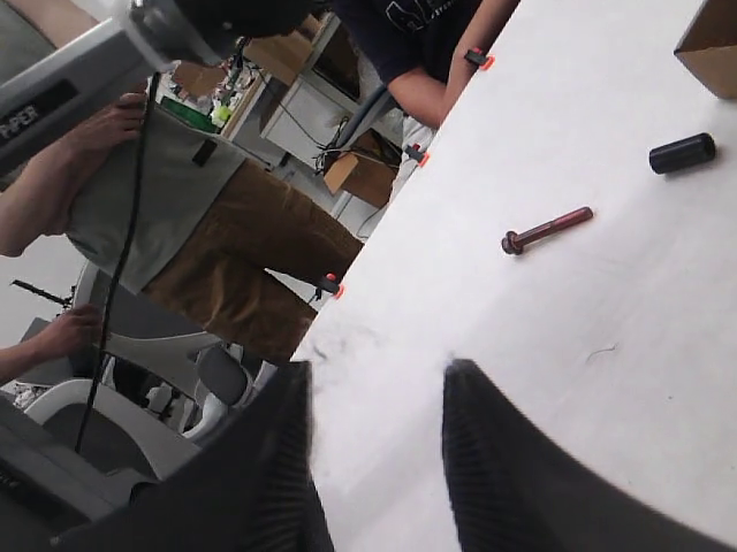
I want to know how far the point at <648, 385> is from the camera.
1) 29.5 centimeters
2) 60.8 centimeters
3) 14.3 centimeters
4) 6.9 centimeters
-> 1) 29.5 centimeters
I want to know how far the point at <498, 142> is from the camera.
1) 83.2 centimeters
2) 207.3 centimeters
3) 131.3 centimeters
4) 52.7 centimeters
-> 4) 52.7 centimeters
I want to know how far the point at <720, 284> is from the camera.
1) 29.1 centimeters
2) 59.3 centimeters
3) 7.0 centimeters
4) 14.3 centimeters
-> 1) 29.1 centimeters
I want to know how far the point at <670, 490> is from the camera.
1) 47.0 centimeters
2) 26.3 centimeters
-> 2) 26.3 centimeters
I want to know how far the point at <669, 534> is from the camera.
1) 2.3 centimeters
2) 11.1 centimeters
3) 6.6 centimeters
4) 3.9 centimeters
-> 3) 6.6 centimeters
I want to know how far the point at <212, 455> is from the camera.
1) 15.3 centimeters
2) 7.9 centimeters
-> 2) 7.9 centimeters
